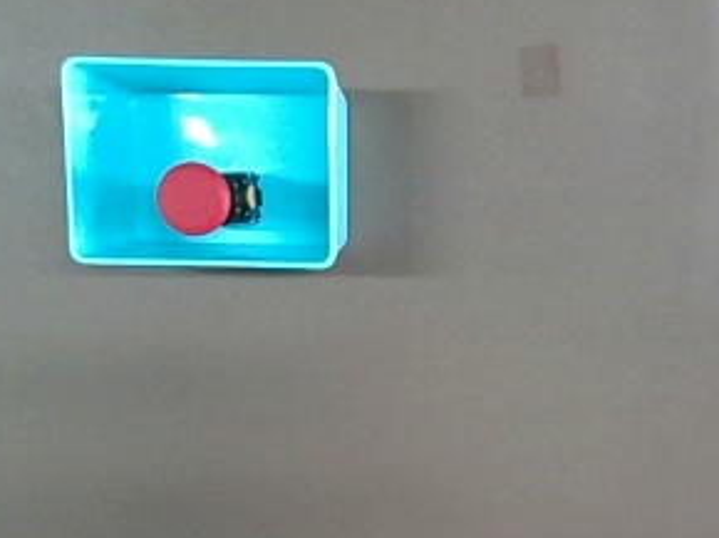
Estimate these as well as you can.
1. Depth to the spot at pixel (576, 1), please.
About 56.8 cm.
2. Depth-wise, which is further back, the spot at pixel (298, 261) or the spot at pixel (142, 360)?
The spot at pixel (142, 360) is the farther one.
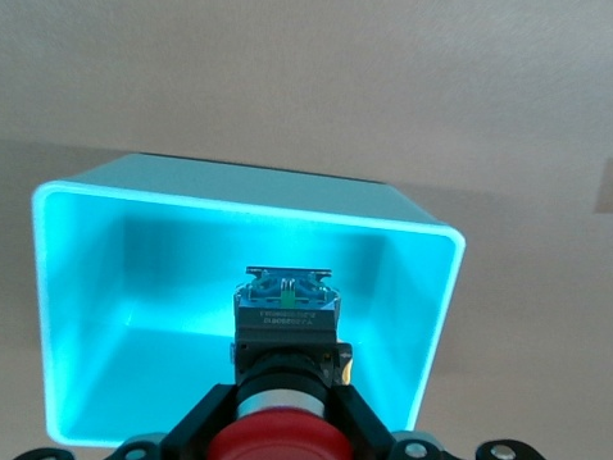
3. Depth to the spot at pixel (149, 286), please.
About 25.2 cm.
4. Depth-wise, which is further back, the spot at pixel (536, 62) or the spot at pixel (200, 338)?
The spot at pixel (200, 338) is the farther one.
